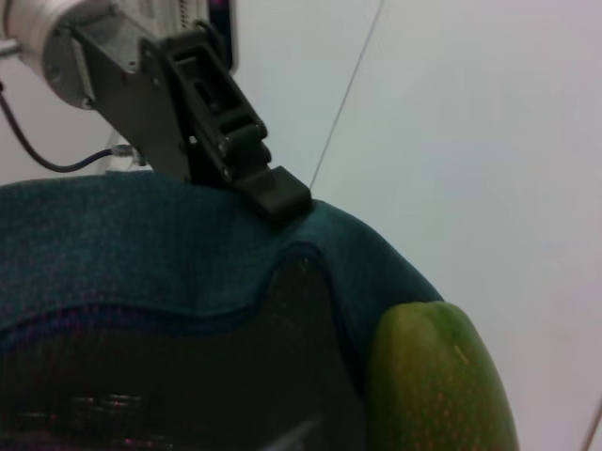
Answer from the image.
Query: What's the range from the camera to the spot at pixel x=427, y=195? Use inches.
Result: I'd estimate 19.3 in.
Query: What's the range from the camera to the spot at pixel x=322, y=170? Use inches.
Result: I'd estimate 23.6 in.
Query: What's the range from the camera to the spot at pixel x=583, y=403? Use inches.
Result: I'd estimate 14.4 in.
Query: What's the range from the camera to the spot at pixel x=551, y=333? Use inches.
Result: I'd estimate 15.4 in.
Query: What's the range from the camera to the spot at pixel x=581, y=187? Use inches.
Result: I'd estimate 15.7 in.
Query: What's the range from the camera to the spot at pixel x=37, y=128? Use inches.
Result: I'd estimate 44.9 in.
